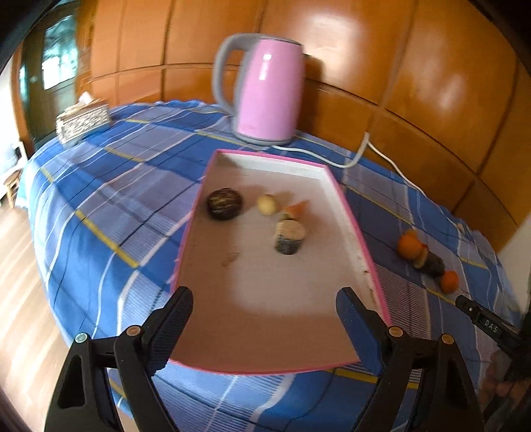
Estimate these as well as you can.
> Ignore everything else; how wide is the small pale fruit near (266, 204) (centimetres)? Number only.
2.5
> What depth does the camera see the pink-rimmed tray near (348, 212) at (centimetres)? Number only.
24.5
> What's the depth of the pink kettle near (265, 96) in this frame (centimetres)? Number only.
32.9
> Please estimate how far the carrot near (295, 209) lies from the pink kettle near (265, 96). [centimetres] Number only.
24.8
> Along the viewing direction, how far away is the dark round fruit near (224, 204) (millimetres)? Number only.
222
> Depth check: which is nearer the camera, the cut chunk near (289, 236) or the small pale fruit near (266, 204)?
cut chunk
